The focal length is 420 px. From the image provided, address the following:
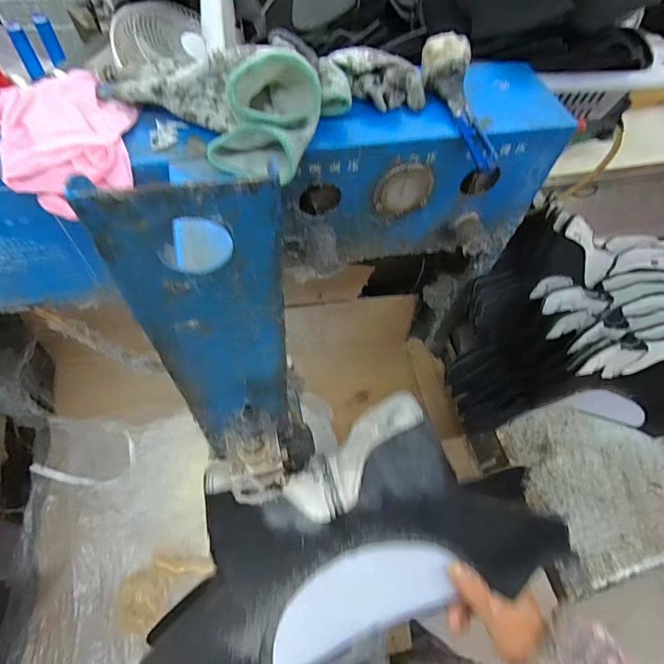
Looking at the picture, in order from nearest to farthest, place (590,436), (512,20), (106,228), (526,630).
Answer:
1. (106,228)
2. (526,630)
3. (512,20)
4. (590,436)

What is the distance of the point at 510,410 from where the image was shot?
1.851 ft

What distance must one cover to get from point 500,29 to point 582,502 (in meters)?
0.59

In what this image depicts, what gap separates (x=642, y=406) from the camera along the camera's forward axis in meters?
0.61

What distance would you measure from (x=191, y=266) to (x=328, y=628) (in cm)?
36.2

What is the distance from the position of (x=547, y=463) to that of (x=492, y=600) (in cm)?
29.9

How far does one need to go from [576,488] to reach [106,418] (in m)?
0.70

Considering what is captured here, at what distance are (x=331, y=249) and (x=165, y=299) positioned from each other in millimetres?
276

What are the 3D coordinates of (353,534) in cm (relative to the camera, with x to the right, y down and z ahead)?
(2.1, 19.6, 40.8)

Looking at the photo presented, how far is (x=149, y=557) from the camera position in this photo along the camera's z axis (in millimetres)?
575

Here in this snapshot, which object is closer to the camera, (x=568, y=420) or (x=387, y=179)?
(x=387, y=179)

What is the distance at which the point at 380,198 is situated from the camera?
404 millimetres

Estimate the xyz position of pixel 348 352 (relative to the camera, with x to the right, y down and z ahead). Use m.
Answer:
(0.029, 0.035, 0.722)

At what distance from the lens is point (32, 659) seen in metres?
0.51

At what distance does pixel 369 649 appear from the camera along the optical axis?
545 millimetres

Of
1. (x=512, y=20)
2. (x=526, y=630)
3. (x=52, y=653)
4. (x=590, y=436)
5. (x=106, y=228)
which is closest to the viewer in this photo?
(x=106, y=228)

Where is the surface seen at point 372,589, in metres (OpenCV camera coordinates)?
(0.037, 0.237, 0.387)

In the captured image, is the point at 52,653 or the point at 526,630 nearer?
the point at 526,630

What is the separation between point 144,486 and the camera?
0.61 meters

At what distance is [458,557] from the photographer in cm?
38.7

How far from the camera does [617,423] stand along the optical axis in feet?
2.10

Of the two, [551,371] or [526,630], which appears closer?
[526,630]

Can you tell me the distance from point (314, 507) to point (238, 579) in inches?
3.59
